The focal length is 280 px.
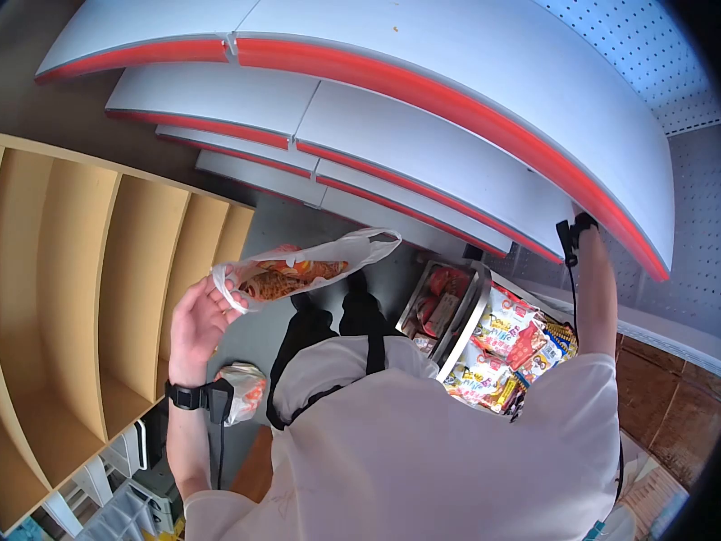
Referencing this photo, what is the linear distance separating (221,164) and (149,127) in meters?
0.44

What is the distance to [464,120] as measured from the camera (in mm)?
226

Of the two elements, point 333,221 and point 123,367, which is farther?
point 333,221

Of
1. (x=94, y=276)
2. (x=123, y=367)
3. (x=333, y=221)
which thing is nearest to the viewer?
(x=94, y=276)

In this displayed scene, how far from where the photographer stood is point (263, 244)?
1444mm

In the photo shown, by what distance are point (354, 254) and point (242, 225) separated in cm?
75.1

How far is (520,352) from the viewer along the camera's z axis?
2.154 ft

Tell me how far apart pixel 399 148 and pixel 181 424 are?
634mm

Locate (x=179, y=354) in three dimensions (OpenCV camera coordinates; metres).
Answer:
(-0.239, 0.115, 0.300)

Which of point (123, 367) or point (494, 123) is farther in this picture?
point (123, 367)

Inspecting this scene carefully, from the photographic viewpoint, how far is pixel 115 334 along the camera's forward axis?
2.249ft

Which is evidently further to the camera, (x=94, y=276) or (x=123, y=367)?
(x=123, y=367)

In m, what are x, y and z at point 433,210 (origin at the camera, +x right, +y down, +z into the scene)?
(0.224, -0.182, 0.812)

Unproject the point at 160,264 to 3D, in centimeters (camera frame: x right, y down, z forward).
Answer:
(-63.0, -2.0, 71.2)

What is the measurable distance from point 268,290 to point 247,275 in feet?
0.29

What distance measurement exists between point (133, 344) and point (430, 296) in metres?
1.21

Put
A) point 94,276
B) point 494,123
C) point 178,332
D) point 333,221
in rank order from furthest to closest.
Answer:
point 333,221, point 94,276, point 178,332, point 494,123

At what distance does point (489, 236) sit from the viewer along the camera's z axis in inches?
32.55

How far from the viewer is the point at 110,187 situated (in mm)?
384

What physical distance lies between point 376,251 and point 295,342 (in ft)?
1.11

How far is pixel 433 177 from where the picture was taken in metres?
0.54

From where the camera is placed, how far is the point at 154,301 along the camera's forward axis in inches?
28.54

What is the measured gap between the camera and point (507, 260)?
1.03m
